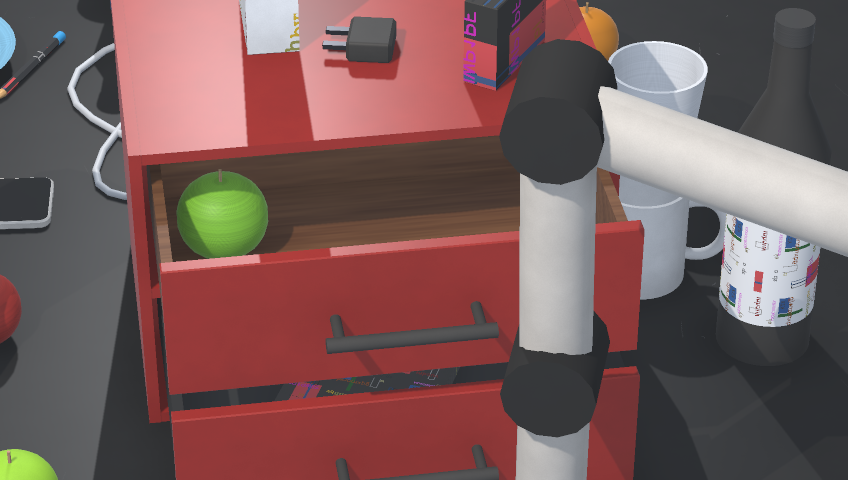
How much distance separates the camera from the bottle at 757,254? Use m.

I'd estimate 1.93 meters.

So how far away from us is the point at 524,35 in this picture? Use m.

Around 1.87 meters.

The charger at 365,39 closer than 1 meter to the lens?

no

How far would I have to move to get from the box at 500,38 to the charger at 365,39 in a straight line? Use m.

roughly 0.11 meters

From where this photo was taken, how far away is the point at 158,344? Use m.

Around 1.99 meters.

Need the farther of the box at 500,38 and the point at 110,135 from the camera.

The point at 110,135 is further away.

